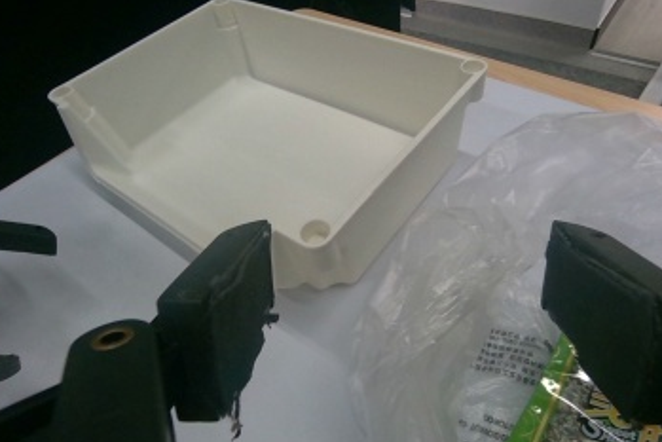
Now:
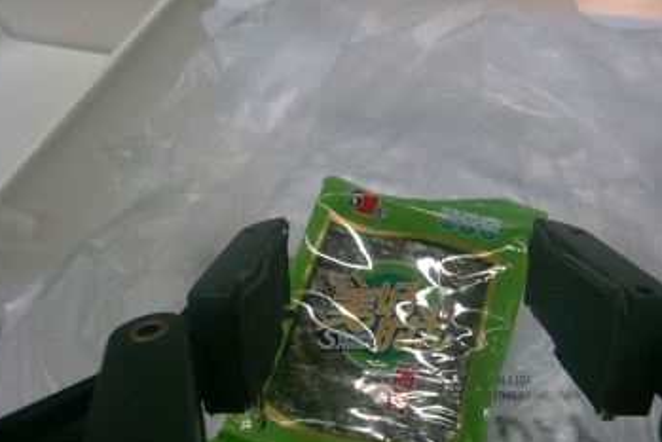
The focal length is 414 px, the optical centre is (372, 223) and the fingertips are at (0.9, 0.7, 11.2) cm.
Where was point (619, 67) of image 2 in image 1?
out of view
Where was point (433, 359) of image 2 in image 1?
out of view
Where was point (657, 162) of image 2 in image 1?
out of view
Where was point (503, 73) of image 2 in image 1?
out of view
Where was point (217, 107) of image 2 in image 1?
[497, 190]
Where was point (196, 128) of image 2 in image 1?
[474, 202]
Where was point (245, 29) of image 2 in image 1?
[539, 133]
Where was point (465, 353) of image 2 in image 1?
out of view
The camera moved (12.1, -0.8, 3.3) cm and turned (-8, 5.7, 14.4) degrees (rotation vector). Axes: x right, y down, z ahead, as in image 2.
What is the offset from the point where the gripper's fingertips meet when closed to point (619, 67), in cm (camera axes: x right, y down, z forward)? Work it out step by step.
In image 1: out of view, so can't triangulate
Depth: about 18.8 cm
Right of the camera = (x - centre x) * depth / focal length = (619 - 372) * 18.8 / 414 = 11.2 cm
Down from the camera = (y - centre y) * depth / focal length = (67 - 223) * 18.8 / 414 = -7.1 cm
Offset = (right, down, depth) - fingertips = (11.2, -7.1, 18.8) - (0.9, 0.7, 11.2) = (10.3, -7.8, 7.6) cm
Between the fingers? no
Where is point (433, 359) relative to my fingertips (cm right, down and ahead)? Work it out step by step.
In image 1: out of view, so can't triangulate
Depth: about 17.2 cm
Right of the camera = (x - centre x) * depth / focal length = (433 - 372) * 17.2 / 414 = 2.5 cm
Down from the camera = (y - centre y) * depth / focal length = (359 - 223) * 17.2 / 414 = 5.7 cm
Offset = (right, down, depth) - fingertips = (2.5, 5.7, 17.2) - (0.9, 0.7, 11.2) = (1.6, 5.0, 6.0) cm
Between the fingers? no
